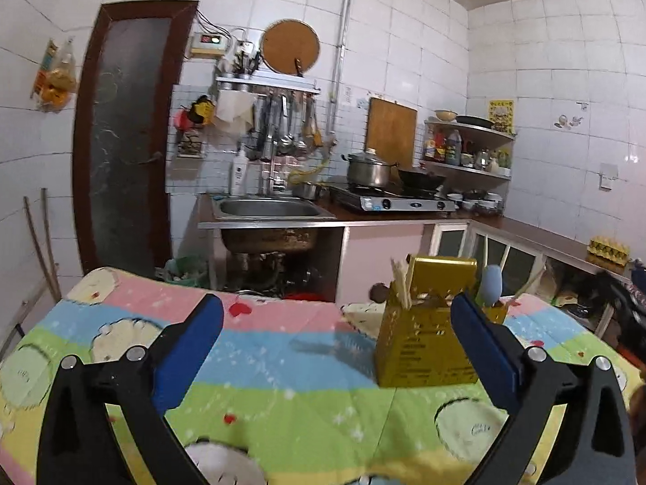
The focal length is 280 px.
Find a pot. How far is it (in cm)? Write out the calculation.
Pixel: (368, 169)
Edges: (369, 148), (369, 187)
Apparent size = 187 - 148 = 39 px
Real size ≈ 21.2 cm
Distance from the camera = focal length * real size / apparent size = 280 * 21.2 / 39 = 152.2 cm
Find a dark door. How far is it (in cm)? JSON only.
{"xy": [124, 134], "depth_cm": 113.4}
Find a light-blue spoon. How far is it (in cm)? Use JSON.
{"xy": [492, 285], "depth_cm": 32.2}
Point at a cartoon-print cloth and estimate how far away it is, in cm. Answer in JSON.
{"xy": [273, 385], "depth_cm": 29.2}
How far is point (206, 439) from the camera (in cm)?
19.1
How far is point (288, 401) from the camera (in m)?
0.271
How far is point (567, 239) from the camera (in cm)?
139.4
